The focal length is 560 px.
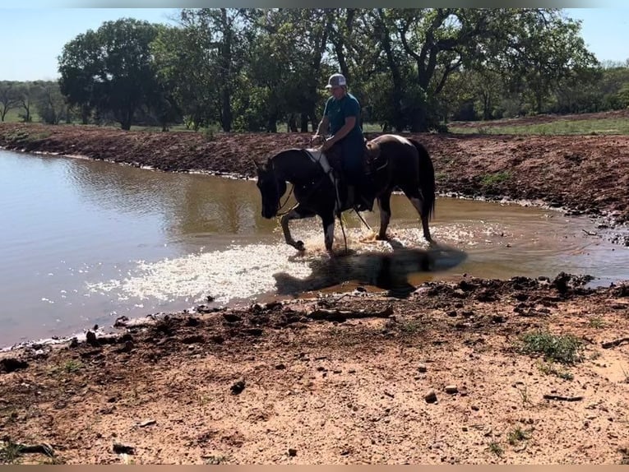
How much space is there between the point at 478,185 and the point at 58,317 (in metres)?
11.6

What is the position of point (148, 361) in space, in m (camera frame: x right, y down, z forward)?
(-1.47, 1.11, 4.96)

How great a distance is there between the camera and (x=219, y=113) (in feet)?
127

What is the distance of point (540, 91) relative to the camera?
26101 millimetres

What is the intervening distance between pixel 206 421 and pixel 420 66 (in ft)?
87.1

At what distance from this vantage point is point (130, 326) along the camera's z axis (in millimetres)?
6143

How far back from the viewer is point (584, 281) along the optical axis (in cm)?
730

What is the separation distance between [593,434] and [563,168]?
12285 millimetres

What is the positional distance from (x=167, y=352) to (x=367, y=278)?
138 inches

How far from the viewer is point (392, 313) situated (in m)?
6.09

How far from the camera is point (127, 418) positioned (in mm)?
3909

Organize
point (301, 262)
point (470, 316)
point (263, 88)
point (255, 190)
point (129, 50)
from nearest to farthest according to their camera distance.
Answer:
point (470, 316) < point (301, 262) < point (255, 190) < point (263, 88) < point (129, 50)

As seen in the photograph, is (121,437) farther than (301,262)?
No

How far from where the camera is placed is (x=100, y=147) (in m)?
28.1

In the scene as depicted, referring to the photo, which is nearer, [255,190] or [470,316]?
[470,316]

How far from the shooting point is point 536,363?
15.1 feet

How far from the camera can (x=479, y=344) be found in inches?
199

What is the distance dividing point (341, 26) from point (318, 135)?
19538 millimetres

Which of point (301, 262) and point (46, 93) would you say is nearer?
point (301, 262)

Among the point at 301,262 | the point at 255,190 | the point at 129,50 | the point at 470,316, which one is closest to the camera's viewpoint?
the point at 470,316

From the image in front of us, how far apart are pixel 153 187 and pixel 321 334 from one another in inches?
520

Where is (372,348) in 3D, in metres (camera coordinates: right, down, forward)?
(0.52, 1.01, 5.07)

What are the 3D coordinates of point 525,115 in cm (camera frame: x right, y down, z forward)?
(2175, -1240, 5783)
